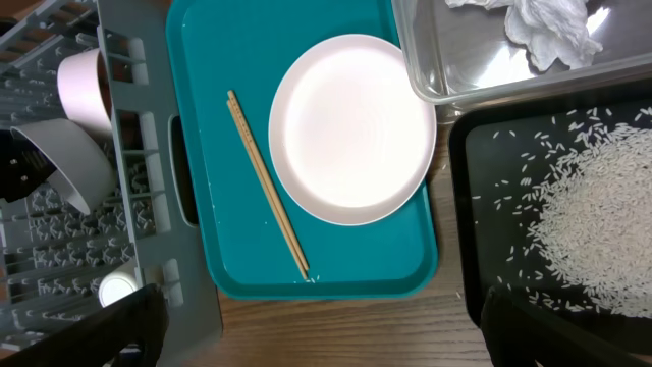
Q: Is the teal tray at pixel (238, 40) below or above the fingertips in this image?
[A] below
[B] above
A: B
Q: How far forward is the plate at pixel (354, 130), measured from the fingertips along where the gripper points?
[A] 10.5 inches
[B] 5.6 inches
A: A
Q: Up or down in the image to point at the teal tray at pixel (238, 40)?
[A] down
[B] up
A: B
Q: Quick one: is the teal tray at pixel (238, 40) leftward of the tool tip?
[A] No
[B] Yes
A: B
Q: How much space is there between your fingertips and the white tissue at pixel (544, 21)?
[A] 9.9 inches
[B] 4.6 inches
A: A
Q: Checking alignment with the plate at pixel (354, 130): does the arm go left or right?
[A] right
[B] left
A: A
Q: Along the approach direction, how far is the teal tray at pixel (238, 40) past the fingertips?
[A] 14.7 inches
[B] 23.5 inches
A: A
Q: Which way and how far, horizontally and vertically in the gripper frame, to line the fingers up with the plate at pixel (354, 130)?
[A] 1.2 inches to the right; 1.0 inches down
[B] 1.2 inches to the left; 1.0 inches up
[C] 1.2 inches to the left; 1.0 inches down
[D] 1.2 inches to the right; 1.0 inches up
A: A
